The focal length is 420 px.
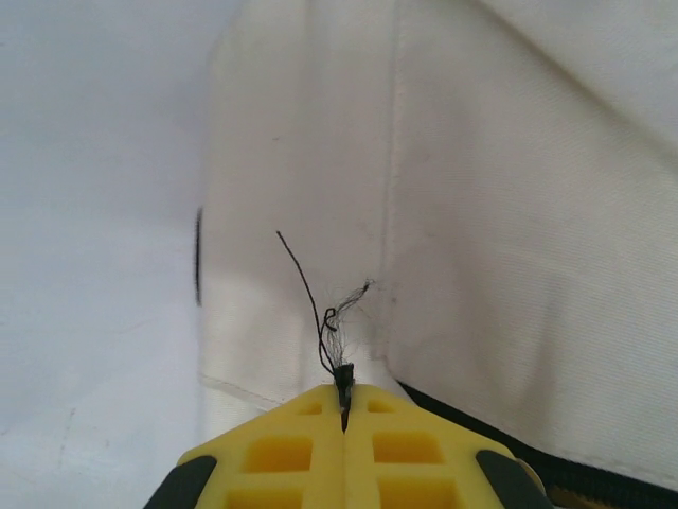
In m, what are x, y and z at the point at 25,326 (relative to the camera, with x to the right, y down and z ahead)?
(-0.153, 0.036, 0.200)

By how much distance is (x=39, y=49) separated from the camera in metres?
0.201

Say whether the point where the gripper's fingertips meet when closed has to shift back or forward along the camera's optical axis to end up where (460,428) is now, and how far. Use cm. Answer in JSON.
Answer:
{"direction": "back", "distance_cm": 2.3}

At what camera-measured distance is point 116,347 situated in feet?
0.637

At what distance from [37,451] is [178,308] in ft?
0.329

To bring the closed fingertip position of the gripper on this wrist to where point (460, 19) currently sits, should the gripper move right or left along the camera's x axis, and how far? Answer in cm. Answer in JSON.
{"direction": "right", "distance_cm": 4.5}

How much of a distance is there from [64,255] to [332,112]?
0.144m

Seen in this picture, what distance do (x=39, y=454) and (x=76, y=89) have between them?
17.6 cm

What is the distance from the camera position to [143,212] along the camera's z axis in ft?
0.634

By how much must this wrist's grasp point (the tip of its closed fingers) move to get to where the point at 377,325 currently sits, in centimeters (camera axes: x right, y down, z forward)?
(1.4, -0.4, 8.2)

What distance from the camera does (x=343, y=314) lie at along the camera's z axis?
6.95 inches

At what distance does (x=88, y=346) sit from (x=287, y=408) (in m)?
0.161

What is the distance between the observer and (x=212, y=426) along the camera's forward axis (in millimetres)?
187

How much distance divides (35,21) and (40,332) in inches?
5.95

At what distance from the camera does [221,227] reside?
188 millimetres

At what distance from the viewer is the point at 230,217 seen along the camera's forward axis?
188mm

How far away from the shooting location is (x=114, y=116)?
0.643 ft

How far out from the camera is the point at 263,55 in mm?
187

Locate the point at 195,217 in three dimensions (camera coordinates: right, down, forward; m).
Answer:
(-0.066, -0.016, 0.190)

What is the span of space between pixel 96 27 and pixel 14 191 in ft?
0.293

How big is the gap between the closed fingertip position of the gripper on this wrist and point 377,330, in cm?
8.3

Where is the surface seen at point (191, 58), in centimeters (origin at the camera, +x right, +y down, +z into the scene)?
(-6.9, -8.9, 19.1)
